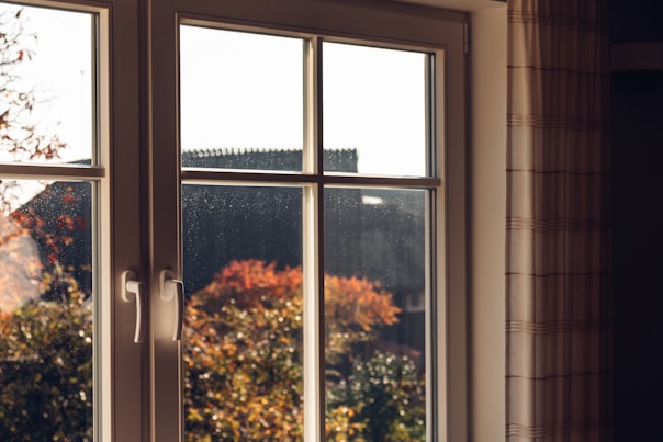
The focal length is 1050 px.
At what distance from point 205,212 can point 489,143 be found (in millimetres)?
849

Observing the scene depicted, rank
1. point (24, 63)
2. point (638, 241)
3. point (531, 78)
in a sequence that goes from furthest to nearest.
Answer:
1. point (638, 241)
2. point (531, 78)
3. point (24, 63)

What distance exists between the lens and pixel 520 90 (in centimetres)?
247

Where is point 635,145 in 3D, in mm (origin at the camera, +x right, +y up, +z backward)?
(842, 210, -2957)

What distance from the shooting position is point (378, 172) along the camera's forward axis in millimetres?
2624

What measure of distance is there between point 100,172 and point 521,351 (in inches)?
41.9

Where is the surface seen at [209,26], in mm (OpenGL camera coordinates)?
(-270, 428, -2313)

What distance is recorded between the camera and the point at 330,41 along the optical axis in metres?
2.52

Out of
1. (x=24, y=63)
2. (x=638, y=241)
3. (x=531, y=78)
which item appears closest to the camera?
(x=24, y=63)

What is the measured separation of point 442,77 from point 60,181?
3.62 ft

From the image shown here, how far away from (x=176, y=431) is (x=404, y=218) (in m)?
0.85

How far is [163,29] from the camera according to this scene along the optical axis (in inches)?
86.8

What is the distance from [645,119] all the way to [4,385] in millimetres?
1905

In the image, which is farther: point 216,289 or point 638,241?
point 638,241

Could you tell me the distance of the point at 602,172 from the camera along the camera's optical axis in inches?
103

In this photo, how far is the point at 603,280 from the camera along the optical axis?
8.56 feet

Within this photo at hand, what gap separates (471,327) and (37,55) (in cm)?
136

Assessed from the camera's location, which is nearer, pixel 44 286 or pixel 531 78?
pixel 44 286

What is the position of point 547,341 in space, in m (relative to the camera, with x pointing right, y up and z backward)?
(0.51, -0.29, -2.48)

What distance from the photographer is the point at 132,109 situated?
215cm

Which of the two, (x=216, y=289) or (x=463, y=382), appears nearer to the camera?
(x=216, y=289)

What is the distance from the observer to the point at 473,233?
280 cm

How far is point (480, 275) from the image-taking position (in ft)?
9.14
